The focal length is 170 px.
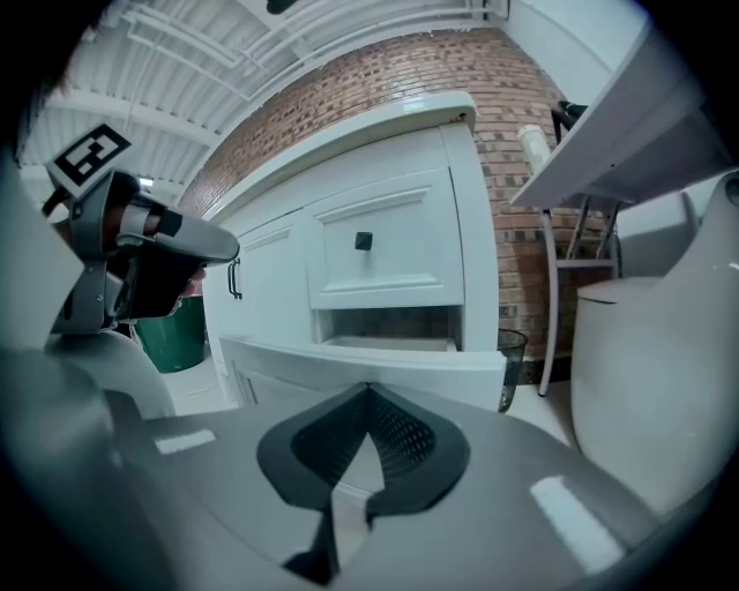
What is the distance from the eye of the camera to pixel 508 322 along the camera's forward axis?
604 millimetres

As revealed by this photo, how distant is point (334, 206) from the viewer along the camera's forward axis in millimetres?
309

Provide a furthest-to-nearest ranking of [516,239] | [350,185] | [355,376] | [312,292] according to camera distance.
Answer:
[516,239] → [312,292] → [350,185] → [355,376]

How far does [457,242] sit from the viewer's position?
0.238m

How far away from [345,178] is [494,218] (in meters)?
0.629

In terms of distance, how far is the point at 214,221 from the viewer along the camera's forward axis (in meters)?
0.469

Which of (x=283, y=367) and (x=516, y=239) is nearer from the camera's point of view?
(x=283, y=367)

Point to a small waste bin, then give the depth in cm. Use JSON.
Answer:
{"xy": [510, 358], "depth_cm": 43.5}

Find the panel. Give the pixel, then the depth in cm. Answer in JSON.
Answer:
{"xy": [371, 363], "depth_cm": 10.8}

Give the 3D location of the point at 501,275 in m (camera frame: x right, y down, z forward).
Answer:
(0.523, -0.080, 0.602)

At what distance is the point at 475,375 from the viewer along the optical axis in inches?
3.71

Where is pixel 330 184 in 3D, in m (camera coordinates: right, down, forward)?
(-0.081, -0.224, 0.312)

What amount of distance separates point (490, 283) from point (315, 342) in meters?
0.347

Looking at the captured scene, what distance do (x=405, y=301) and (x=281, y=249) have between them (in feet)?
1.010

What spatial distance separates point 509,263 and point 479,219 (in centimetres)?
53.9

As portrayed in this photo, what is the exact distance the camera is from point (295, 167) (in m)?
0.322

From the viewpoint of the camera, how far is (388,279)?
0.942 ft

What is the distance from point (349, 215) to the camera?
0.302 m

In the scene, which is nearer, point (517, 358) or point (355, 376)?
point (355, 376)
